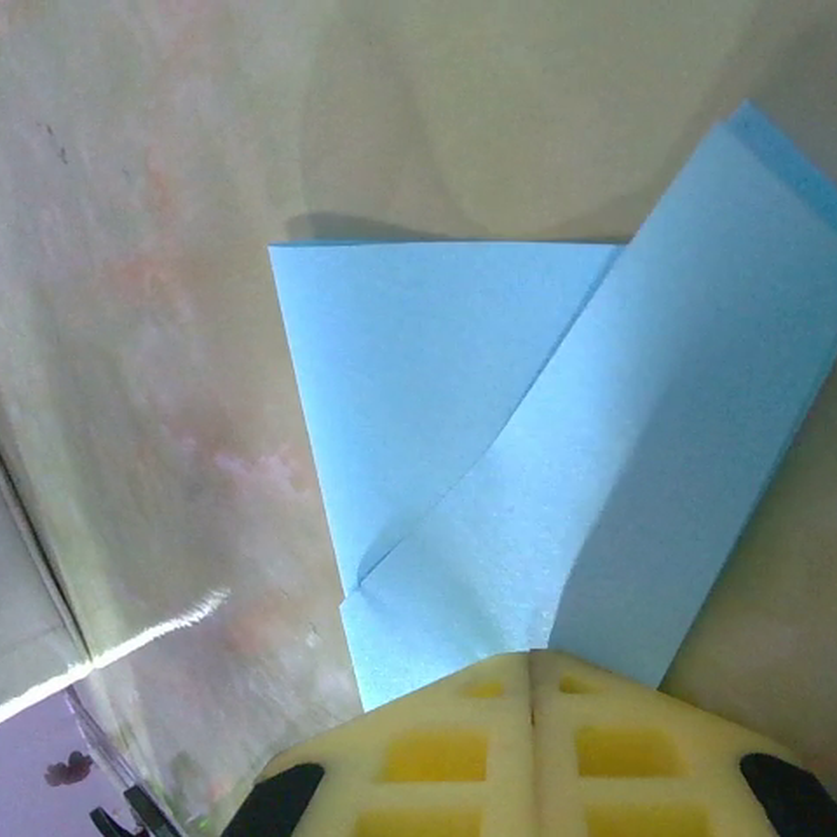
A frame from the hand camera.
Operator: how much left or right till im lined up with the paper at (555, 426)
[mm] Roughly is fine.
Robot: 2 millimetres to the right
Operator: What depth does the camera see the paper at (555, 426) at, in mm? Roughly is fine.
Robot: 75 millimetres
